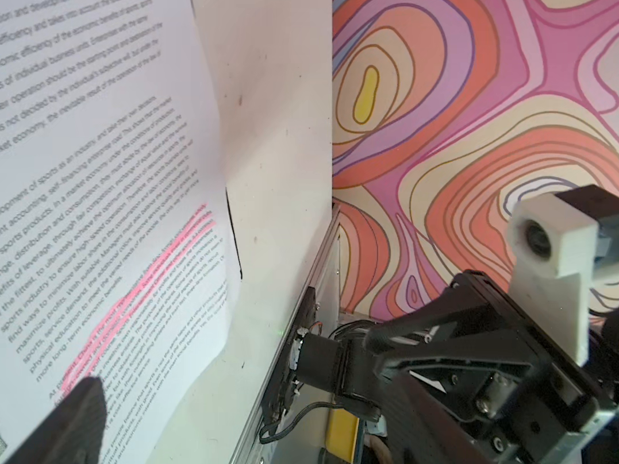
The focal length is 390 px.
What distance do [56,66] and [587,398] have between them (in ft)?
0.989

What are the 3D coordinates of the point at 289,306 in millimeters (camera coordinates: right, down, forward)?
(-32, 91, 536)

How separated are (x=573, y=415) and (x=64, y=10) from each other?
31.4 centimetres

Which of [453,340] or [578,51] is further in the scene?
[578,51]

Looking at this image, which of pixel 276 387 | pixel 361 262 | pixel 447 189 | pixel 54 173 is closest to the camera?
pixel 54 173

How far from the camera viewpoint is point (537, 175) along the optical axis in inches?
25.95

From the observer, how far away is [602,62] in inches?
21.92

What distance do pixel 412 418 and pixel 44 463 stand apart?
7.1 cm

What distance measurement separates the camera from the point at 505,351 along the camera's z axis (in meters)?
0.249

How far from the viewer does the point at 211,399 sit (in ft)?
1.120

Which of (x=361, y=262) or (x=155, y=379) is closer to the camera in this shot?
(x=155, y=379)

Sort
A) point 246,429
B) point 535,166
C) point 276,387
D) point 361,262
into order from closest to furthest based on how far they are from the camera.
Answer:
point 246,429 < point 276,387 < point 535,166 < point 361,262

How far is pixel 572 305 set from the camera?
24.4 centimetres

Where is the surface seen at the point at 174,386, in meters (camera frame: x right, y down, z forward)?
(-0.098, 0.101, 0.274)

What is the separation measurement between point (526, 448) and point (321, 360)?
0.305 m

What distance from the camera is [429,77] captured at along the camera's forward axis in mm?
616

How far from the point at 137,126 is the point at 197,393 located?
214 mm

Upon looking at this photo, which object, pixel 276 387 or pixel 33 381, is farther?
pixel 276 387

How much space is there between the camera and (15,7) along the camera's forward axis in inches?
4.60

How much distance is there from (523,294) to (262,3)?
0.934 ft

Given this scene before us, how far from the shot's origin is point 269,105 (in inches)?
14.58

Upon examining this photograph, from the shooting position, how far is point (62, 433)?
0.070 metres

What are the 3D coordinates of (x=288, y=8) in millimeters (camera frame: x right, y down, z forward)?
(-22, -218, 381)
